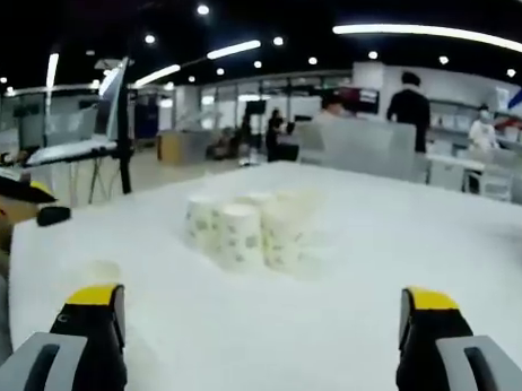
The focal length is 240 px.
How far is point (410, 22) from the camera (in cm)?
241.0
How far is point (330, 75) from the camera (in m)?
5.00
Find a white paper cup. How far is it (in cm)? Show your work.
Position in the image: (238, 223)
Opposite edges: (219, 237), (260, 237)
Apparent span = 260 - 219 = 41 px
Actual span ~ 5.3 cm
Depth = focal length * actual span / apparent span = 240 * 5.3 / 41 = 31.0 cm
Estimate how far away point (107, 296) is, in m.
0.08
